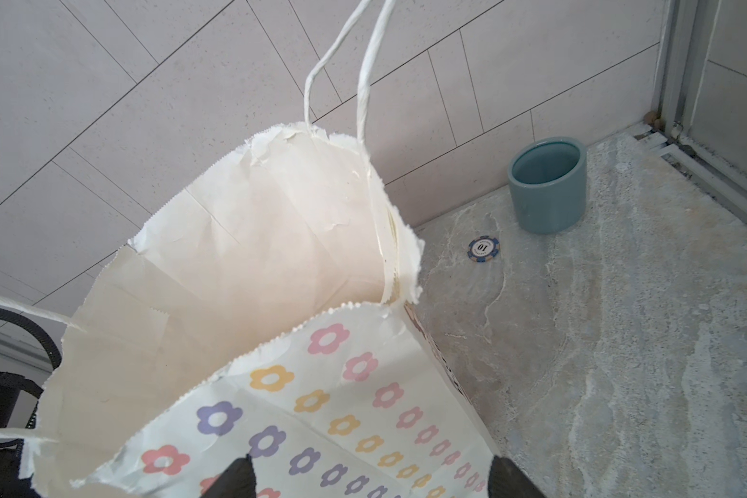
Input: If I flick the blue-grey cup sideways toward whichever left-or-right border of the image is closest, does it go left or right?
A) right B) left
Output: A) right
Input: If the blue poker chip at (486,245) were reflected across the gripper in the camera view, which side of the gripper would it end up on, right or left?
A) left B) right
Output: A) left
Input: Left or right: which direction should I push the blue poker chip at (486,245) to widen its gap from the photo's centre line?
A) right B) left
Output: A) right
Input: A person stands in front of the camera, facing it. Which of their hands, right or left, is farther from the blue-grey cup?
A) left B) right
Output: B) right
